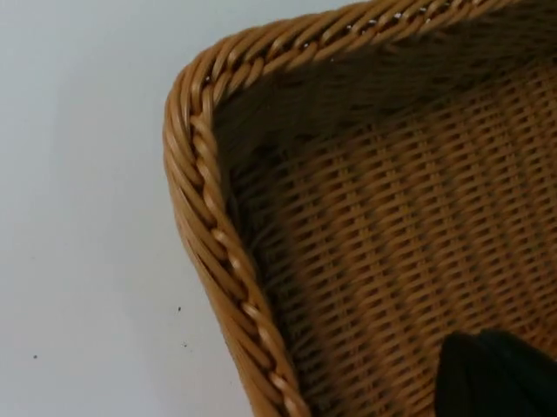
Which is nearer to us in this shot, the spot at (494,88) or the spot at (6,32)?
The spot at (6,32)
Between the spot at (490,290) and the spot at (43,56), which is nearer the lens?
The spot at (43,56)
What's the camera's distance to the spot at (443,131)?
26.9 cm
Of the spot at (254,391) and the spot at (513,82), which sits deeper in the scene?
The spot at (513,82)
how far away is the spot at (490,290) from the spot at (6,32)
24.5 cm
